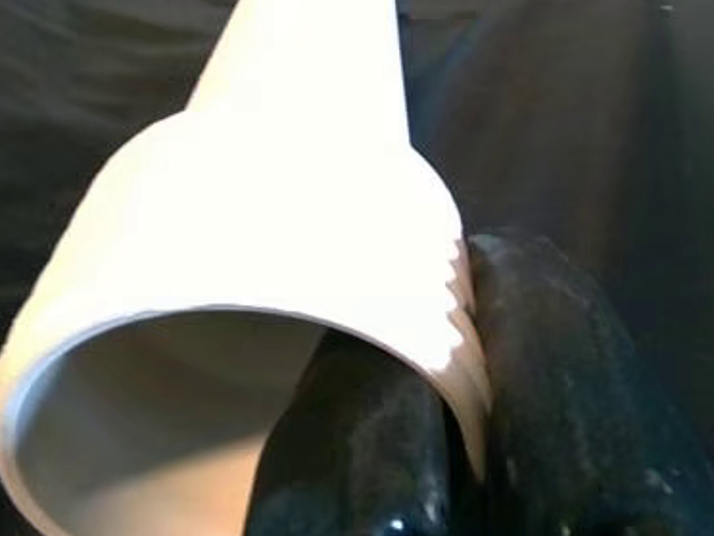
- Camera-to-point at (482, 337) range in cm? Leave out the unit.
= 7.3
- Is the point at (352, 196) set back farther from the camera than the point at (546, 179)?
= No.
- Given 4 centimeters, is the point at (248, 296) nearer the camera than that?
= No.
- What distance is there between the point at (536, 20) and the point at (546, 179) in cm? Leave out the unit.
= 7.5
